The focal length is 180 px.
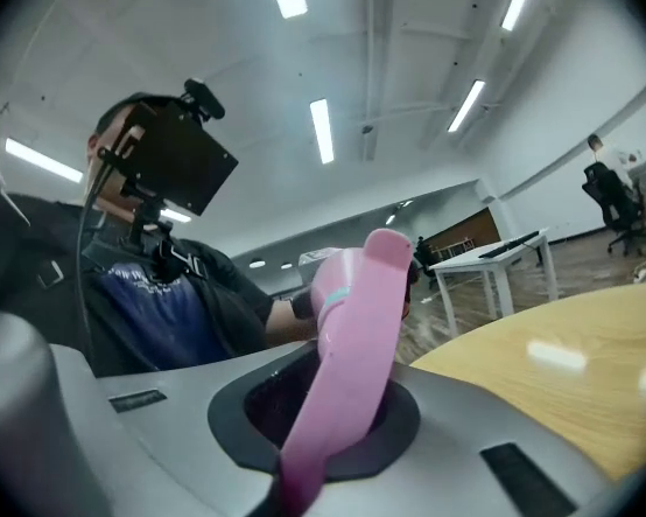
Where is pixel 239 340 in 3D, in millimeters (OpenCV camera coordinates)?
(-114, 114, 219)

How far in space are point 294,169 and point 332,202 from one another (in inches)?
55.09

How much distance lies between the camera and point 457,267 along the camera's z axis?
1.19 m

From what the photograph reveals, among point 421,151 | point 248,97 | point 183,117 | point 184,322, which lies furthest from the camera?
point 421,151

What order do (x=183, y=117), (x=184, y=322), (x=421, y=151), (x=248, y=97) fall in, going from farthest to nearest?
1. (x=421, y=151)
2. (x=248, y=97)
3. (x=184, y=322)
4. (x=183, y=117)

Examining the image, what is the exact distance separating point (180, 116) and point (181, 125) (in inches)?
0.40

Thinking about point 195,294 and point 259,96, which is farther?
point 259,96

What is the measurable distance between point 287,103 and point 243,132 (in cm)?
99.7

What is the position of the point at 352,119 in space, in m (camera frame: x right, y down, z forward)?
(0.644, -2.911, 3.075)

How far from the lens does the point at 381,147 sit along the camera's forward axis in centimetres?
391.0

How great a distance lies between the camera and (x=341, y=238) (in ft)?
18.21

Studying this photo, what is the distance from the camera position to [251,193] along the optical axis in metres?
4.17

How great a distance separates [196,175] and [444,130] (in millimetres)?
5946

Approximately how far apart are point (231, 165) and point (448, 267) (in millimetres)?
1673

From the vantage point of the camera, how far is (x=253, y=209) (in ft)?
15.32

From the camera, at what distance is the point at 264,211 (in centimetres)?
479.2

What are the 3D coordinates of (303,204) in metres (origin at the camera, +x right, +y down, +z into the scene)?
(-0.553, -1.547, 4.909)

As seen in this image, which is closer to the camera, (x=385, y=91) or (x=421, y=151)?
(x=385, y=91)

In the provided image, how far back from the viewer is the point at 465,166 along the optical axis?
4232 mm

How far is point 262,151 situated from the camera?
322.0cm

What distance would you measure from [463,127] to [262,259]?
738.1 centimetres

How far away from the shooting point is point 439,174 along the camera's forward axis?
4327mm

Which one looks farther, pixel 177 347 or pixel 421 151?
pixel 421 151
